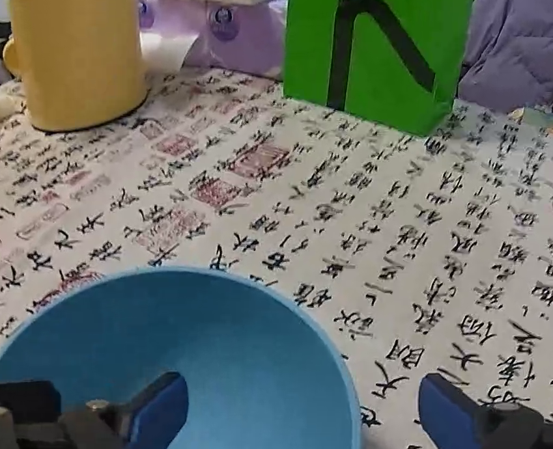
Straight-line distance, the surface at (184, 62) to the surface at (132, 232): 303 mm.
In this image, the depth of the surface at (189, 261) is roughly 328 mm.
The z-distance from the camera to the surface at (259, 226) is 358 mm.
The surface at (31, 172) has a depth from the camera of 423 mm.
